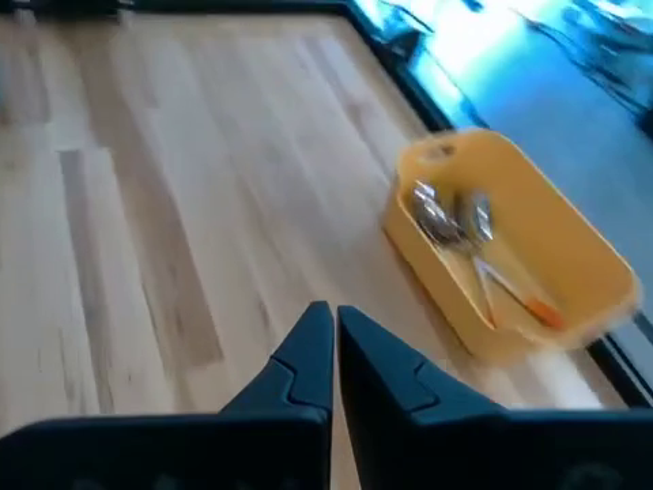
Query: does the camera sit more than 600 cm from the spot at pixel 490,90
True or false?
Result: False.
Query: Need the farther of the spot at pixel 652,255 and the spot at pixel 57,136 from the camera.
Result: the spot at pixel 652,255
Query: Could you check if the spot at pixel 436,319 is closer to the camera than 82 cm? True or false?
Result: True.
Query: So how far away from us is the spot at pixel 484,60 in this picture?
Result: I'd say 251 cm.
Query: please estimate depth for the spot at pixel 483,214
Result: It's roughly 46 cm from the lens.
Query: Tell me the distance from the viewpoint to the spot at pixel 634,184.
Result: The camera is 220 cm from the spot at pixel 634,184.
Query: For the log: distance between the spot at pixel 634,184 and the spot at pixel 57,136?
Result: Roughly 251 cm.
